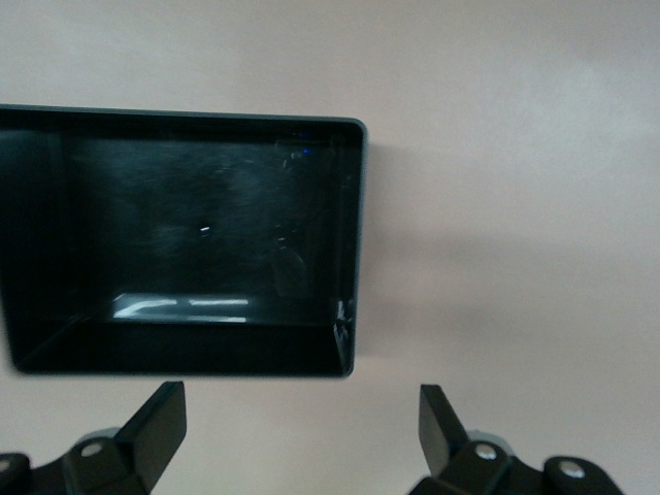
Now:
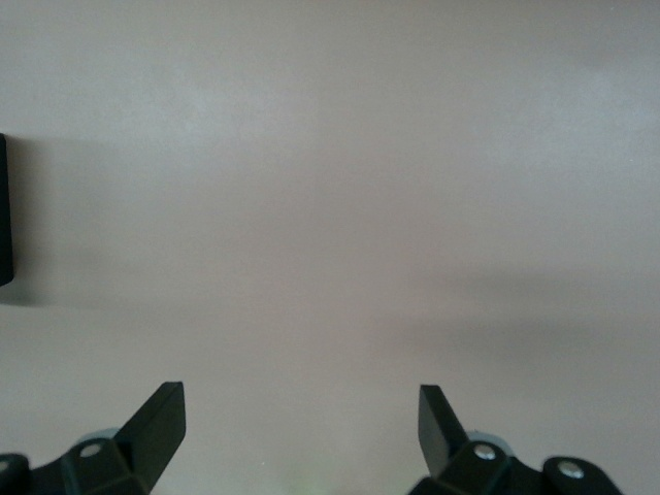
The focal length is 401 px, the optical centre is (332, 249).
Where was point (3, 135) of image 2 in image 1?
out of view
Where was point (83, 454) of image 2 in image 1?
on the gripper
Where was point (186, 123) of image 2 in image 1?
[52, 71]
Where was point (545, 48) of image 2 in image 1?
[532, 27]
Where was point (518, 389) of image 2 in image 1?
hidden
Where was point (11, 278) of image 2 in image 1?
out of view
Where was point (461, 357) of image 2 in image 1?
[398, 389]
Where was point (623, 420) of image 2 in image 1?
hidden
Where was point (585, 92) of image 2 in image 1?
[572, 88]
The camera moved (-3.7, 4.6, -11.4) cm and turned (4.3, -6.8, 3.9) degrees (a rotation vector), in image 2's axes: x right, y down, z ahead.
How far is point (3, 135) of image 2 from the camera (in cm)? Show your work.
In image 1: out of view, so can't triangulate
Estimated depth ≈ 56.0 cm
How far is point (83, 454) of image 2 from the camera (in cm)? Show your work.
In image 1: it moves with the camera, so can't triangulate
Estimated depth ≈ 10.6 cm
